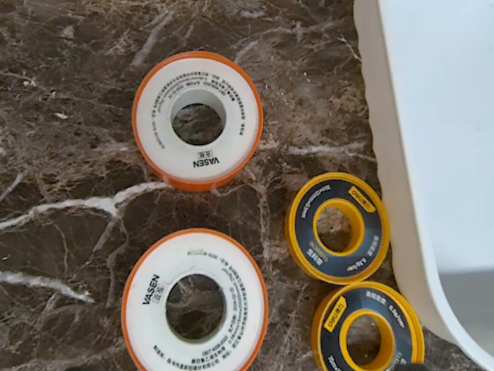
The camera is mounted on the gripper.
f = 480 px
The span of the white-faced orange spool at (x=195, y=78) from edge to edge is 72 mm.
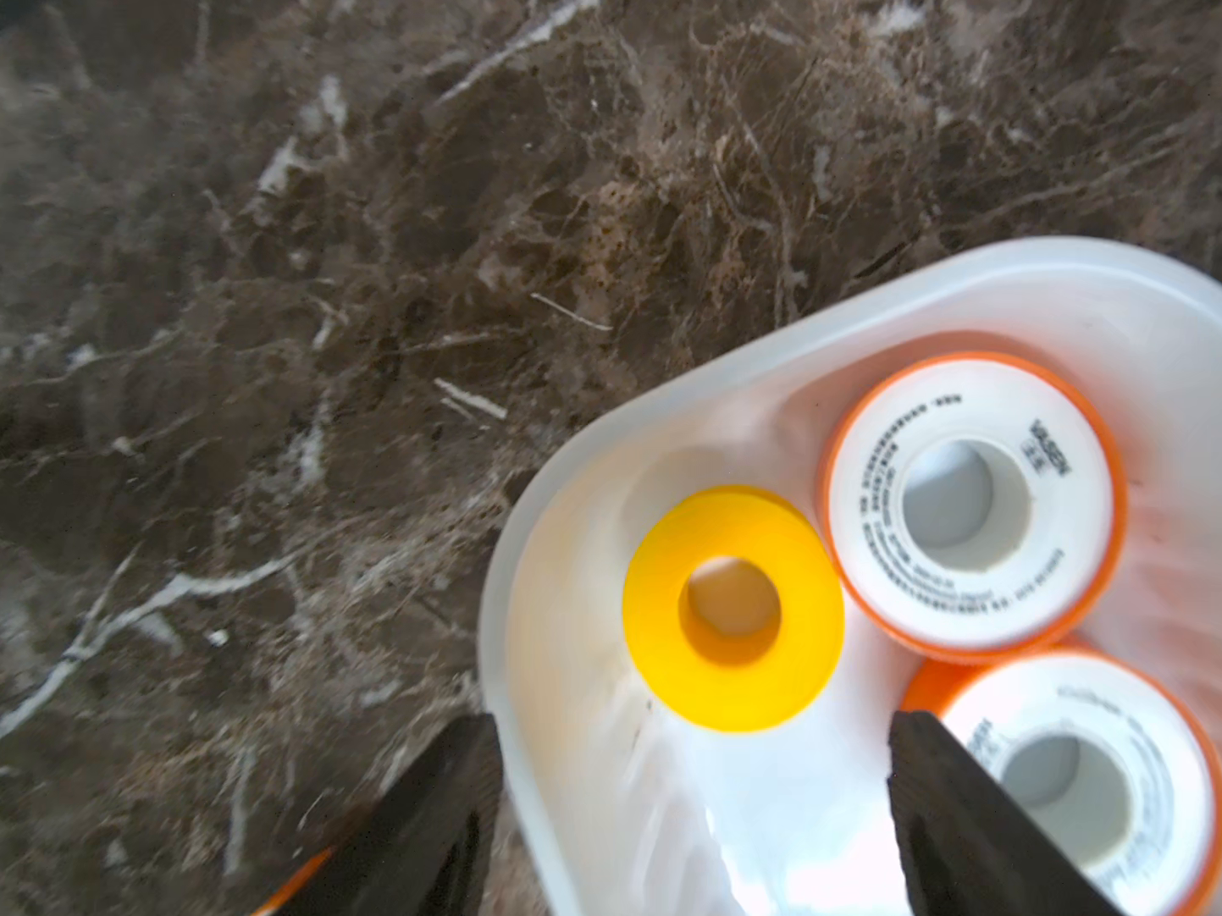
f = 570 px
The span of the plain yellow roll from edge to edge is 58 mm.
